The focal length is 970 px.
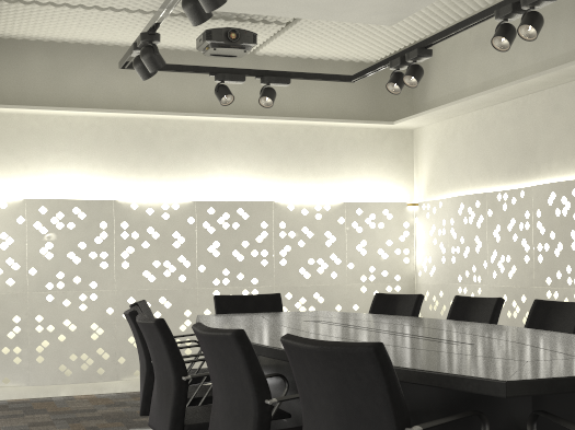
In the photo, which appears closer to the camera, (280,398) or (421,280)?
(280,398)

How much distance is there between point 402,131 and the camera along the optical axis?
8.00 m

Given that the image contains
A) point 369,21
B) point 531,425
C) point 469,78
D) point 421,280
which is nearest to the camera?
point 531,425

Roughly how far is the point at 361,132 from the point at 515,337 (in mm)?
4537

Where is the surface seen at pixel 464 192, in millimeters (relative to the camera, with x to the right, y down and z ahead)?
(1320, -172, 7162)

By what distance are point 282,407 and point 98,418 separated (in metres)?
2.22

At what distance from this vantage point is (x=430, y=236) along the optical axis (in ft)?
24.8

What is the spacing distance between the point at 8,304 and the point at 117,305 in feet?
2.43

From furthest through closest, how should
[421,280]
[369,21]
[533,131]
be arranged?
[421,280] → [533,131] → [369,21]

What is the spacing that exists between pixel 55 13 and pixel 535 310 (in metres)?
3.53

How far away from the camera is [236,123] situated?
24.8ft

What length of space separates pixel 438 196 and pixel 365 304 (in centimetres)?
104

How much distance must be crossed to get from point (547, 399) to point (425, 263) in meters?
4.99

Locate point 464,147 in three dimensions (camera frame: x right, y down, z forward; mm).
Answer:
(1318, -505, 7167)

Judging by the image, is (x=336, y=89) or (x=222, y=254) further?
(x=336, y=89)

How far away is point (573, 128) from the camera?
19.2ft

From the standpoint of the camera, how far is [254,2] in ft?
15.1

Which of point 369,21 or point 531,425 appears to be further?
point 369,21

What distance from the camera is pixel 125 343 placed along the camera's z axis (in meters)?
7.09

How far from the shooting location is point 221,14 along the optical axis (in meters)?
6.21

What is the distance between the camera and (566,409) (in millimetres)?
2649

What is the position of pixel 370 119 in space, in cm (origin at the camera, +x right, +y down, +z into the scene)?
(68, -77, 792)

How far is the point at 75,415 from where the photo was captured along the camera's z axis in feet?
20.3
